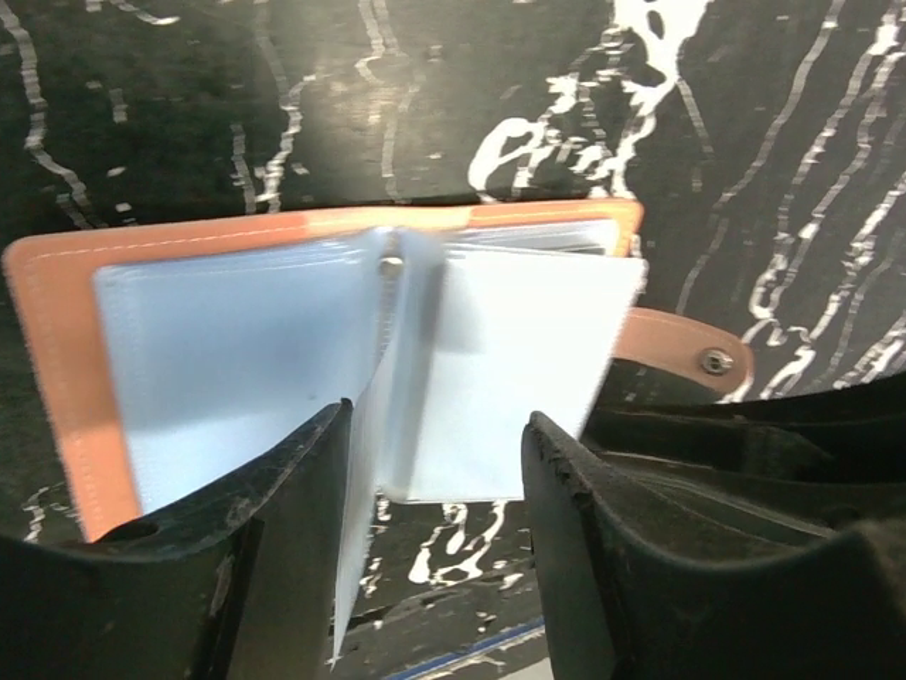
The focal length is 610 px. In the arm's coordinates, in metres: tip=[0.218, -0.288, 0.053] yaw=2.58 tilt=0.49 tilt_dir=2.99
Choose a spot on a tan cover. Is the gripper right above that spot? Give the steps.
Tan cover: pixel (51, 262)
Spot straight below the gripper: (391, 354)
Error right in the image ≈ -0.068 m
Error up in the image ≈ 0.047 m
Image right, in the arm's axes = (cos(yaw), sin(yaw)) = (cos(2.58), sin(2.58)) = (-0.846, 0.533)
Image up, in the arm's axes = (-sin(yaw), cos(yaw)) = (-0.533, -0.846)
Move = error right × image right + error up × image up = -0.068 × (-0.846, 0.533) + 0.047 × (-0.533, -0.846) = (0.032, -0.076) m
Goal = tip + move = (0.218, -0.288) + (0.032, -0.076) = (0.250, -0.364) m
Distance to move = √(0.032² + (-0.076)²) = 0.082 m
Lined up (within 0.02 m)? 0.082 ≥ 0.02, so no
